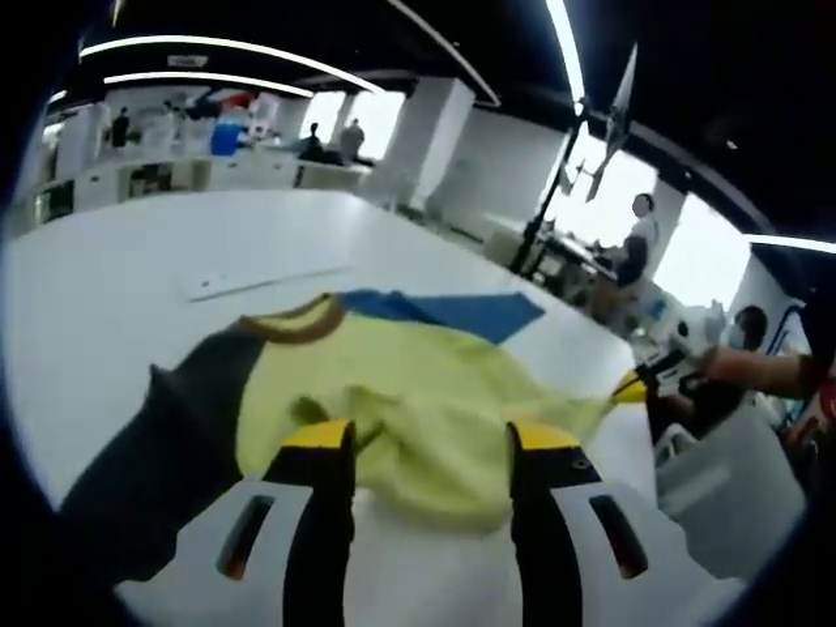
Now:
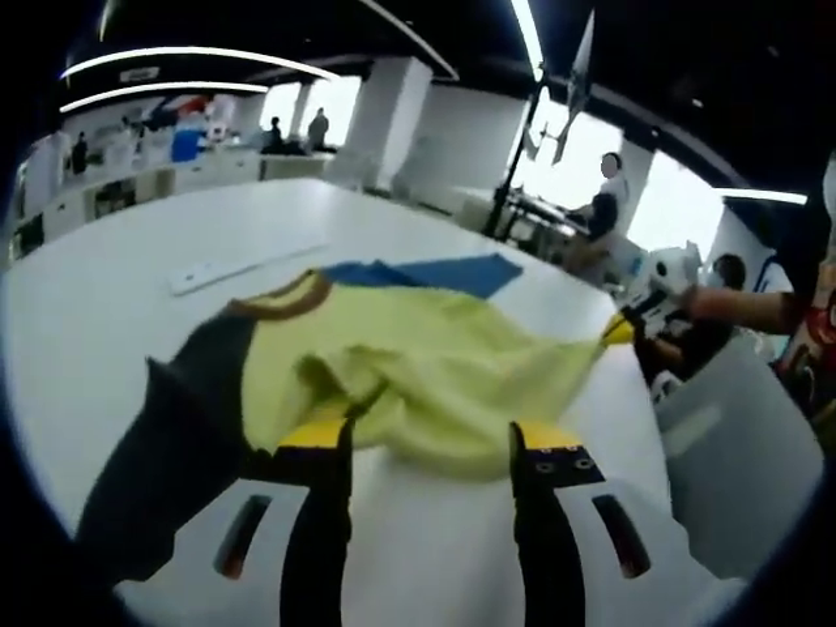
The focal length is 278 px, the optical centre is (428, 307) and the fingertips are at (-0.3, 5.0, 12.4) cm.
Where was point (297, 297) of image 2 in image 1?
[309, 321]
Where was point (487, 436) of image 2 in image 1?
[482, 494]
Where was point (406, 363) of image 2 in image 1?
[406, 411]
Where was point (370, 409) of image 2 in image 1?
[364, 449]
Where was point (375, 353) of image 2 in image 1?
[375, 397]
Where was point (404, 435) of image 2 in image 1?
[395, 484]
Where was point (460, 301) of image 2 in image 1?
[473, 344]
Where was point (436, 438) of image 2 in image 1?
[429, 490]
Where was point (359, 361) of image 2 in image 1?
[358, 402]
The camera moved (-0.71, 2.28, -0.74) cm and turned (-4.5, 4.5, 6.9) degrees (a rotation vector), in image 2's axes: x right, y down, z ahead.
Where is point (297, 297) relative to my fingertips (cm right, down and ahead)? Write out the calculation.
Match in image 1: (309, 321)
Lens distortion: too large to triangulate
Estimated depth ≈ 28.9 cm
Right of the camera ≈ -14.9 cm
Down from the camera ≈ -1.2 cm
From the fingertips = (right, down, depth) − fingertips = (-14.9, -1.2, 28.9) − (-0.3, 5.0, 12.4) = (-14.6, -6.2, 16.5) cm
If I closed now, would that point be between the fingertips? no
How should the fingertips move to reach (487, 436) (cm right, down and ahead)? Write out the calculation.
Match in image 1: (482, 494)
Lens distortion: too large to triangulate
Estimated depth ≈ 19.3 cm
Right of the camera ≈ 4.5 cm
Down from the camera ≈ 9.9 cm
From the fingertips = (right, down, depth) − fingertips = (4.5, 9.9, 19.3) − (-0.3, 5.0, 12.4) = (4.8, 4.9, 6.9) cm
If I closed now, would that point be between the fingertips? no
